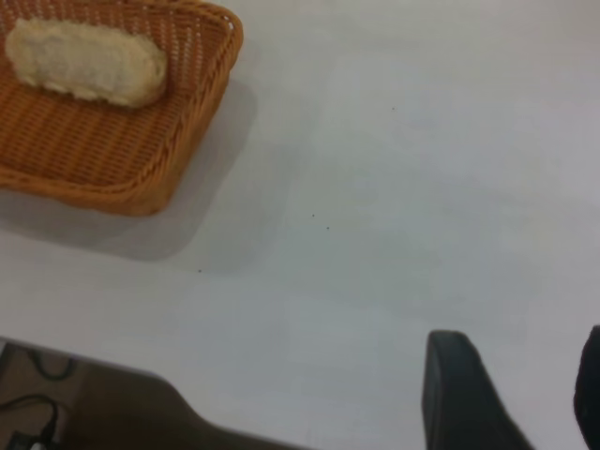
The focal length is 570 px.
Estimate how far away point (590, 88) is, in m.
0.534
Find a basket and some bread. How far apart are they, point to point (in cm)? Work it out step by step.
Basket: at (103, 157), depth: about 49.5 cm
Bread: at (88, 61), depth: about 49.2 cm
Difference in the image plane: about 8.2 cm
Depth difference = 49.5 - 49.2 = 0.3 cm
Straight-line distance = sqrt(difference in the image plane^2 + depth difference^2) = sqrt(8.2^2 + 0.3^2) = 8.2 cm
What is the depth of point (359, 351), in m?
0.421
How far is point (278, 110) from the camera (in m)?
0.529
